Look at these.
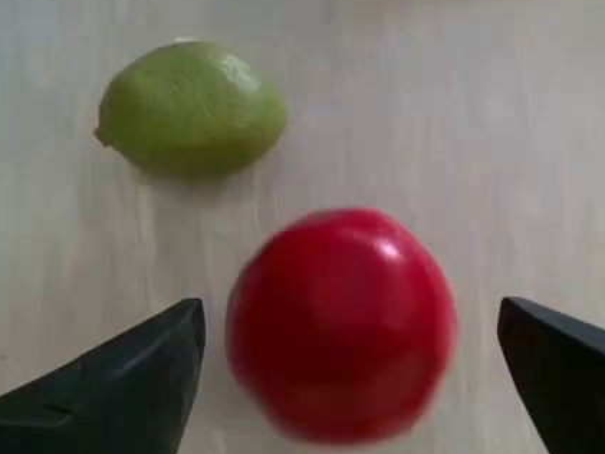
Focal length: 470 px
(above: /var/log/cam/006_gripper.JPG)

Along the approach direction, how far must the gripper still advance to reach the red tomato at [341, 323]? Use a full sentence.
The along-axis distance from the fingertips to the red tomato at [341, 323] works out to 0.008 m.
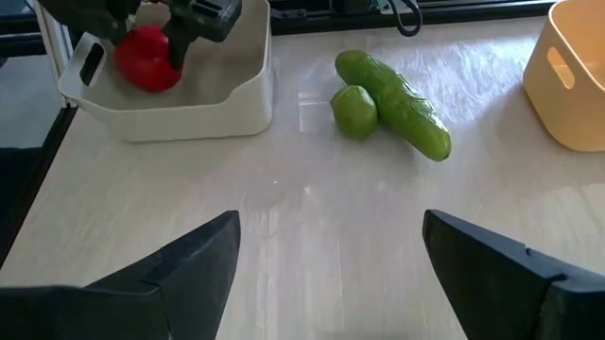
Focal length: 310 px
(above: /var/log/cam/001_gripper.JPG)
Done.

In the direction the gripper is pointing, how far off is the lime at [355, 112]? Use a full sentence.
Looking down the gripper's axis, the fingertips are behind the lime at [355, 112] by 0.206 m.
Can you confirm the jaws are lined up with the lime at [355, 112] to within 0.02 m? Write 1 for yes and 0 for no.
0
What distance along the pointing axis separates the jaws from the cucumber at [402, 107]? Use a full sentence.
Looking down the gripper's axis, the fingertips are behind the cucumber at [402, 107] by 0.204 m.
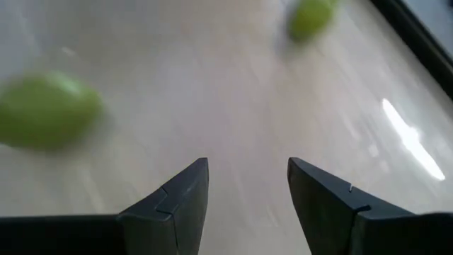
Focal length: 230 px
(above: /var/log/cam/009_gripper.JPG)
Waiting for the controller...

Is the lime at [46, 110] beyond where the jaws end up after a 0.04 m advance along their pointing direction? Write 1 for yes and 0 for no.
0
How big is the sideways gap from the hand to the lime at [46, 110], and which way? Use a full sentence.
The lateral offset of the lime at [46, 110] from the gripper fingertips is 0.115 m to the left.
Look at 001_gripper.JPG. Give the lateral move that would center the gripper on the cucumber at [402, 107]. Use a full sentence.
With respect to the gripper tips, the lateral displacement of the cucumber at [402, 107] is 0.081 m to the right.
